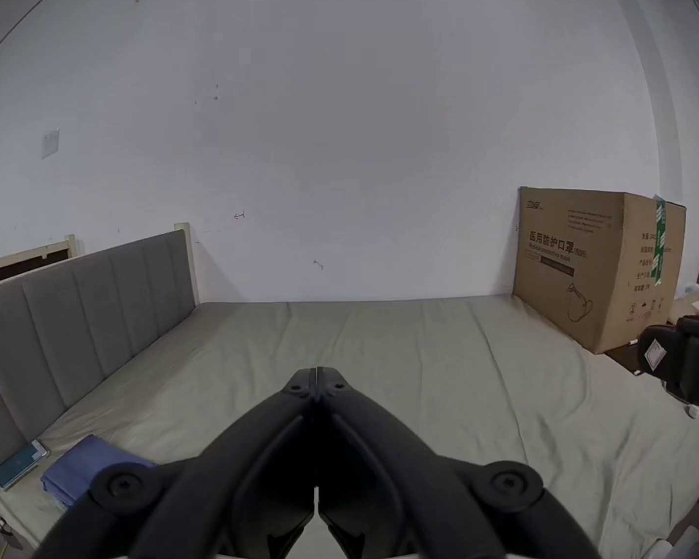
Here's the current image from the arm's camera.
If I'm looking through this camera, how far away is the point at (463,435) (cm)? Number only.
48.8
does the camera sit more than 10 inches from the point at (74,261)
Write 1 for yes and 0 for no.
1
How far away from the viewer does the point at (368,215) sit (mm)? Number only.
1135
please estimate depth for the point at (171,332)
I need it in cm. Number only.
89.6
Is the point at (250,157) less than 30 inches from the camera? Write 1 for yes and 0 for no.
0
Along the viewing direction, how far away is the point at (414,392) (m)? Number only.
0.633
